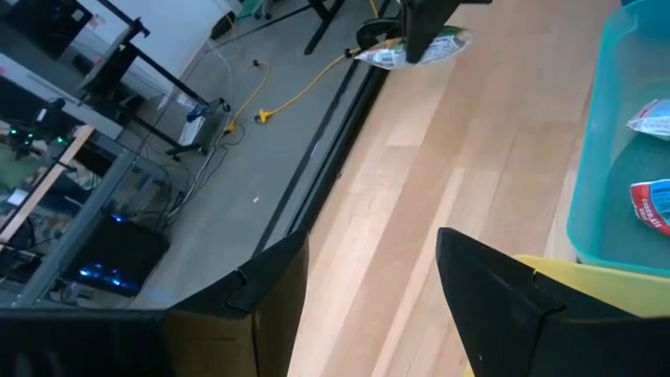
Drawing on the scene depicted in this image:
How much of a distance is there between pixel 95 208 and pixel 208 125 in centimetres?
127.8

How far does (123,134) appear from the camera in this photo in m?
3.75

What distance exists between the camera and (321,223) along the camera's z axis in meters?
0.40

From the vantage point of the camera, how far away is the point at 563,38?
1.080ft

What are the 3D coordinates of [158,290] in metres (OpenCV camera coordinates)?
(-1.267, 0.695, 2.384)

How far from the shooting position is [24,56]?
2.79m

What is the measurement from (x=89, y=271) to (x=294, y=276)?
2.75 m

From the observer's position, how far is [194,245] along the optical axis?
94.90 inches

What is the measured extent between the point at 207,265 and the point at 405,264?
82.91 inches

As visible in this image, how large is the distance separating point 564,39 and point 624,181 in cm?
17.2

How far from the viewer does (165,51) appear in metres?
4.11

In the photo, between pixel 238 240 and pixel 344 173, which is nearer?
pixel 344 173

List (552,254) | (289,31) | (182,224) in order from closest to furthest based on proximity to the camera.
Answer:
1. (552,254)
2. (182,224)
3. (289,31)

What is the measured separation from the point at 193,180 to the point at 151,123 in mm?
1261

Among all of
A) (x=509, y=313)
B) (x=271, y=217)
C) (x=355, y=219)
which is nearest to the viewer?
(x=509, y=313)

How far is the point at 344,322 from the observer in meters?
0.32

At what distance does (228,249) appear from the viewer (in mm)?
2123

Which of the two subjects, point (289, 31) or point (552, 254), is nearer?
point (552, 254)

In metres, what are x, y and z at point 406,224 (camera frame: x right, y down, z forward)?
(0.067, 0.031, 0.330)

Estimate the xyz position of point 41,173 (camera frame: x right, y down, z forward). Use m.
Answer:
(-1.924, -0.124, 2.177)

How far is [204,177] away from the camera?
2.87 metres

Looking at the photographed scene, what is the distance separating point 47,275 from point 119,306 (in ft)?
1.74

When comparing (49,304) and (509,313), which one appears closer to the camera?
(509,313)
